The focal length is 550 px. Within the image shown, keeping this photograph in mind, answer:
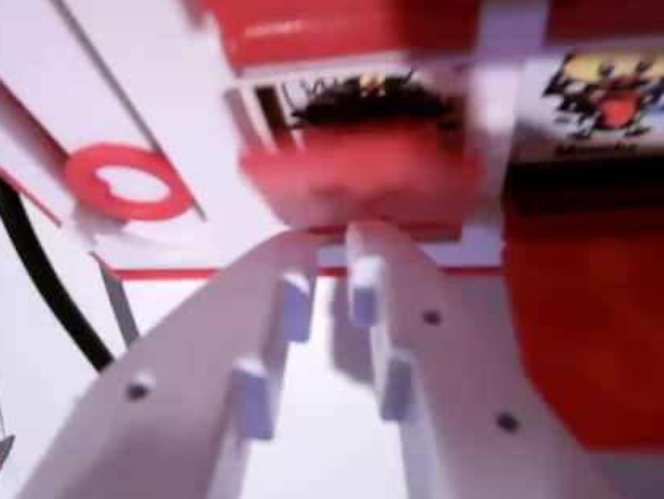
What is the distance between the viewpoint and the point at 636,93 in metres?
0.071

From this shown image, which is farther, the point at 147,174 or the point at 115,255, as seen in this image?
the point at 115,255

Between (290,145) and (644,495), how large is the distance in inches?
3.92

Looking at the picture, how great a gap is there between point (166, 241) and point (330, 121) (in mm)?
41

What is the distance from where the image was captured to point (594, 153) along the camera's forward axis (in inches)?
3.22

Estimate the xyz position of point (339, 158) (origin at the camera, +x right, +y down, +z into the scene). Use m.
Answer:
(0.001, -0.012, 0.073)

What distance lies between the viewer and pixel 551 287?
0.078 metres

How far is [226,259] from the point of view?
10.0 centimetres

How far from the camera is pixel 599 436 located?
6.8 centimetres

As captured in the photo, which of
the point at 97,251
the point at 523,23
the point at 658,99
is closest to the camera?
the point at 523,23

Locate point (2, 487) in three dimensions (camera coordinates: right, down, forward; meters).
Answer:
(-0.084, 0.060, 0.143)

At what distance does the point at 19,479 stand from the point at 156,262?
0.081 meters

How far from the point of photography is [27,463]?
0.139 metres

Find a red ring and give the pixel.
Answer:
(128,184)

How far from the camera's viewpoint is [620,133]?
3.06 inches

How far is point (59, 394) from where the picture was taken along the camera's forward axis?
132 mm

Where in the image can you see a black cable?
(37, 254)

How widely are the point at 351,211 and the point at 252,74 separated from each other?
1.11 inches

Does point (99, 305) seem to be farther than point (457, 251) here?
Yes
